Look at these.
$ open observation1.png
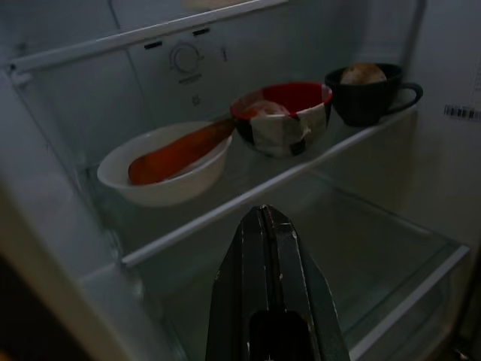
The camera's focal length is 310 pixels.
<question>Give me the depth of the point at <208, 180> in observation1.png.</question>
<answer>About 32.6 cm</answer>
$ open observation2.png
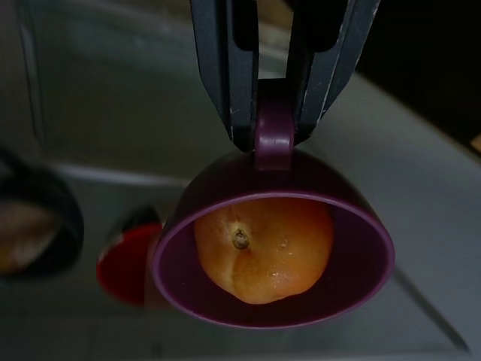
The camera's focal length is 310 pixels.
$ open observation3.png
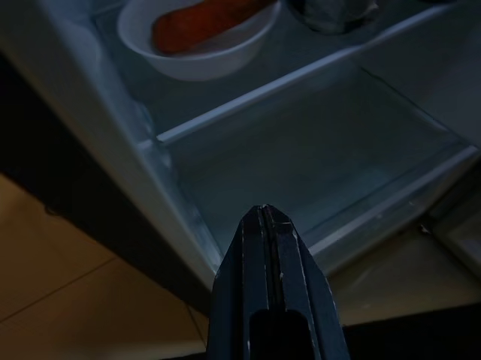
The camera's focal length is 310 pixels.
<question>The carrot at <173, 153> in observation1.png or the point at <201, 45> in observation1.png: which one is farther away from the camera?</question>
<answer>The point at <201, 45> in observation1.png</answer>
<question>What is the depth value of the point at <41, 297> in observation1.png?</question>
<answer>About 12.1 cm</answer>
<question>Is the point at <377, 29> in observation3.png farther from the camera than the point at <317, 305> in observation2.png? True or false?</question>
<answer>True</answer>
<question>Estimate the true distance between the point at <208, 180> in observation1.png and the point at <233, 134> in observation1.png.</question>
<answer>About 8.5 cm</answer>
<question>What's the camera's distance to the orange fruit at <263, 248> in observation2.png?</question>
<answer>About 10.7 cm</answer>
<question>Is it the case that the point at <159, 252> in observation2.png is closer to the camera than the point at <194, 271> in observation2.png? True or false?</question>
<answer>True</answer>
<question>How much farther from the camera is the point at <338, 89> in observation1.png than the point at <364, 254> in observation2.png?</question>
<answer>27.9 cm</answer>
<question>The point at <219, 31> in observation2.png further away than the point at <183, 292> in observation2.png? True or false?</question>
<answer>False</answer>
